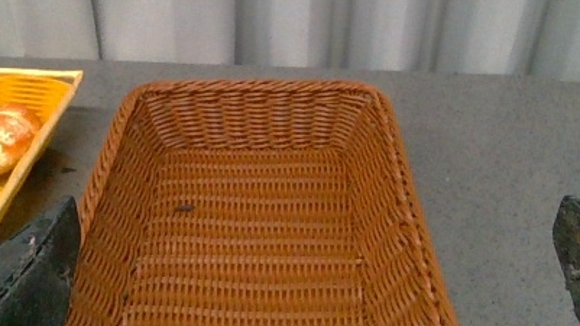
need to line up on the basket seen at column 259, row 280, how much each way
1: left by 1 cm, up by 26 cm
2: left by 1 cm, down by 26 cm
2
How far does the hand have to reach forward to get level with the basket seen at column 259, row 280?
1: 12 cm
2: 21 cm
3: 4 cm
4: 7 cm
2
